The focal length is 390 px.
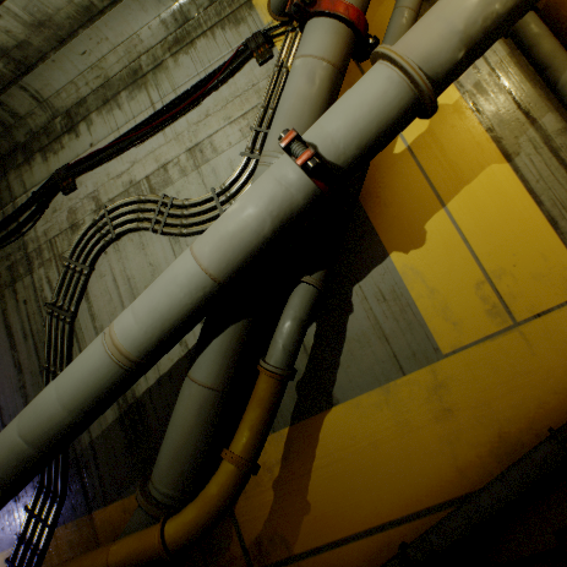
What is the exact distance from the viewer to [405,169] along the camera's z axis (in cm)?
367

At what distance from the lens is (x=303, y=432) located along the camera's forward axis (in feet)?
12.8

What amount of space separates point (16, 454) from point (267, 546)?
7.72ft

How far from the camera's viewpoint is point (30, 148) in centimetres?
541

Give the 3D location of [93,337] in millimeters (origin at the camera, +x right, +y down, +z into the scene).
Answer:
(-2240, 609, 4806)

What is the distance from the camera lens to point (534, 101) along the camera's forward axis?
130 inches

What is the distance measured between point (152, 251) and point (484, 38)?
150 inches

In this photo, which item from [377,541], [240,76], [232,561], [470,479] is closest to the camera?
[470,479]

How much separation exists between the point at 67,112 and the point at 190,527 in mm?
5152

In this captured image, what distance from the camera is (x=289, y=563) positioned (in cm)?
388

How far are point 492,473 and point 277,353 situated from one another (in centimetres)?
202

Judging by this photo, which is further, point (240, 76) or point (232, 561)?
point (240, 76)

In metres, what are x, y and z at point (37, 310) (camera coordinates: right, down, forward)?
(-3.12, 0.31, 5.14)

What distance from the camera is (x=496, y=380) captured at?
11.0ft

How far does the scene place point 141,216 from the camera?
4582mm

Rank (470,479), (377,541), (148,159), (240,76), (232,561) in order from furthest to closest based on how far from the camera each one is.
1. (148,159)
2. (240,76)
3. (232,561)
4. (377,541)
5. (470,479)

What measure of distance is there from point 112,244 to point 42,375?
182 cm

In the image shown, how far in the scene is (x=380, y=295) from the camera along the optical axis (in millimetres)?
3702

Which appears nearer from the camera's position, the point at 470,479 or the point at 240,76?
the point at 470,479

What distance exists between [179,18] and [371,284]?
4087 millimetres

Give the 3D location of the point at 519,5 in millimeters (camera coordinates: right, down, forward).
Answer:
(1600, -1881, 2416)

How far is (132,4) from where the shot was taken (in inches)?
179

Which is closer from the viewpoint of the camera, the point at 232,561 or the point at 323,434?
the point at 323,434
